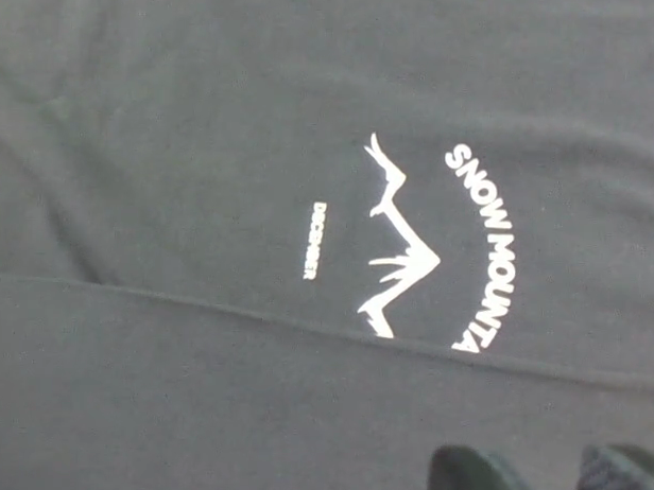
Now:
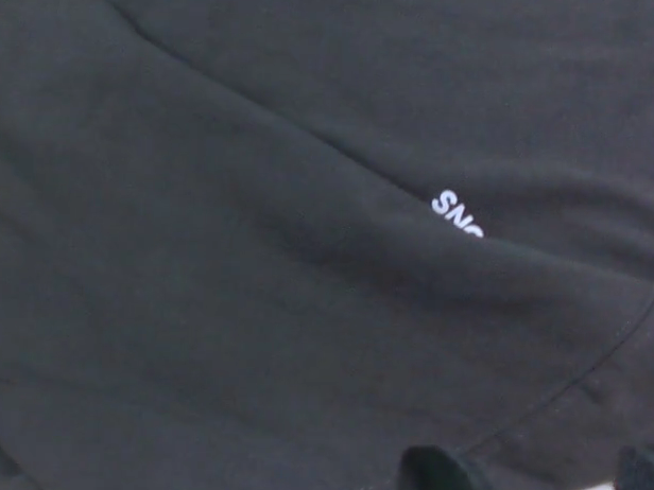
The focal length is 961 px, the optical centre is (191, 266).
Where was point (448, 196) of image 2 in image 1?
[462, 151]
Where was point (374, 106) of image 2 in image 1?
[389, 57]
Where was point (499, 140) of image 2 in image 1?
[515, 95]
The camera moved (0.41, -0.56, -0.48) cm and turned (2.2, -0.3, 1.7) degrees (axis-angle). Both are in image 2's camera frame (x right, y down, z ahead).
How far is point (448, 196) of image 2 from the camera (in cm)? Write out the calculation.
Same point in image 1: (462, 151)
Lens distortion: small
With the camera's turn undone = (462, 151) rotated by (-2.2, 0.3, -1.7) degrees = (463, 180)
Shift in y = 180 - 196 = -16 px
Pixels from centre = 180 - 266 = -86 px
Depth = (focal length · move down - pixels from centre · move ahead) / shift = (961 · (-0.56) - (-86) · (-0.48)) / (-16) = (-538.16 - 41.28) / (-16) = -579.44 / (-16) = 36.2 cm
